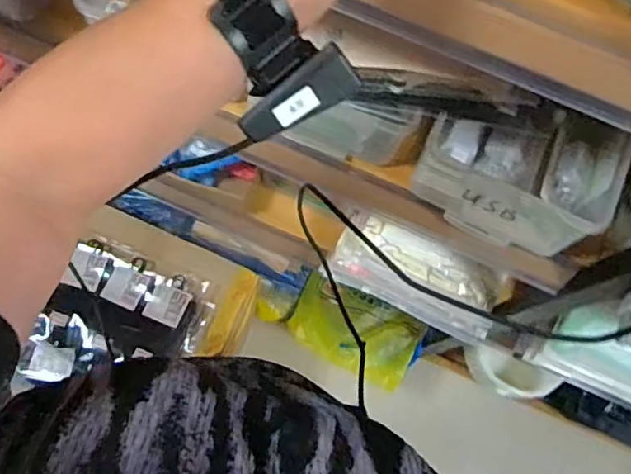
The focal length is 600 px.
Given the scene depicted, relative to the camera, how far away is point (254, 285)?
1128mm

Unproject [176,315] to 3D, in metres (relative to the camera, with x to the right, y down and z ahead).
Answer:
(-0.244, 0.138, 1.043)

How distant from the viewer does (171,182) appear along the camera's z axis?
1011 millimetres

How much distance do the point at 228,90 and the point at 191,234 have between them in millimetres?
1033

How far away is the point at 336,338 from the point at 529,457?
2.113ft

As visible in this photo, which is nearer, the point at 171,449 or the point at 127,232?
the point at 171,449

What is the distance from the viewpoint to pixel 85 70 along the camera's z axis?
279 mm

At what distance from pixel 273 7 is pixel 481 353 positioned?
1116mm

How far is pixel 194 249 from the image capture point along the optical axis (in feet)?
3.80

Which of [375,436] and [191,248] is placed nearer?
[375,436]

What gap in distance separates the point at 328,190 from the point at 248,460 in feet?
2.37

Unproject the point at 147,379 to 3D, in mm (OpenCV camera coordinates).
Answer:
(-83, 70, 292)

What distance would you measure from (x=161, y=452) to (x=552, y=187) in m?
0.52

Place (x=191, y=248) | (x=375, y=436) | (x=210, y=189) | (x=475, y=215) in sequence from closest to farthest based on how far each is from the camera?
(x=375, y=436), (x=475, y=215), (x=210, y=189), (x=191, y=248)

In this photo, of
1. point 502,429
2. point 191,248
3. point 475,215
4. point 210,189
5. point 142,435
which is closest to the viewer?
point 142,435

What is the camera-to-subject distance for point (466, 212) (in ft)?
2.21

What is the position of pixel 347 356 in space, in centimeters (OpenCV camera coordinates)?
(6.7, 25.0, 126.3)

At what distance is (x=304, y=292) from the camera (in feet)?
4.34

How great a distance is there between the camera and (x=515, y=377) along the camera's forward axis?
4.369 ft

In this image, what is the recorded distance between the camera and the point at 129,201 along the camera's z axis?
4.076ft

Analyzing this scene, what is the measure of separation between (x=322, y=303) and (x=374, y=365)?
0.591ft

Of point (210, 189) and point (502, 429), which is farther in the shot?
point (502, 429)

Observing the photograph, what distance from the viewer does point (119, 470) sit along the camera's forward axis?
24.1cm
